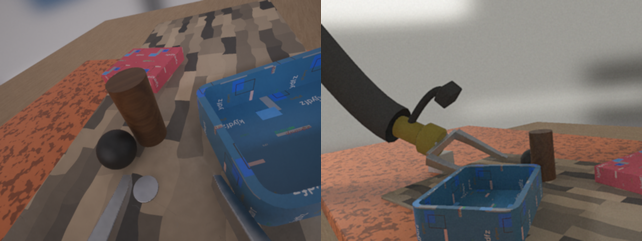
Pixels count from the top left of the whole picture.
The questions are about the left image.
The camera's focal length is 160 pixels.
Question: Distance of the box located at (151, 62) from camera < 20 cm?
Answer: no

Question: Compare the depth of the spot at pixel (300, 96) and the coin located at (146, 188); which is closer to the camera?
Answer: the coin located at (146, 188)

Question: What's the z-distance of the spot at pixel (198, 160) from the camera?
Answer: 15.1 cm

Question: If I'm looking through this camera, how far away is the tray located at (269, 136)?
Answer: 14.5 cm

Question: What's the depth to the cylinder located at (137, 105)?
Answer: 13.5 cm

